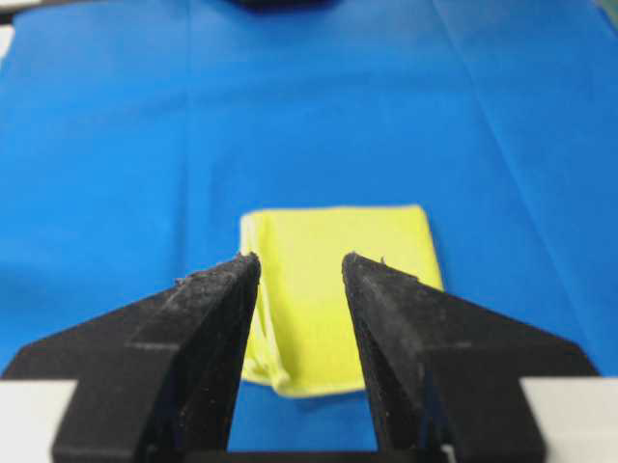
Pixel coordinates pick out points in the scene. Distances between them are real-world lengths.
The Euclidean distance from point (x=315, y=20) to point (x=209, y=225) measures 33.1 centimeters.
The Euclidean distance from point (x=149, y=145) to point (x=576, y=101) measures 40.3 centimeters.
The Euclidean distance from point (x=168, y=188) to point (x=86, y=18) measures 33.2 centimeters.
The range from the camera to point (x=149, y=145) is 57.4 centimeters.
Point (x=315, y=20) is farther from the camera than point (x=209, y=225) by 21.3 centimeters.
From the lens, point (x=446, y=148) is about 55.4 centimeters away.
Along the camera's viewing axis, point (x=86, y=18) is 73.9 centimeters out.
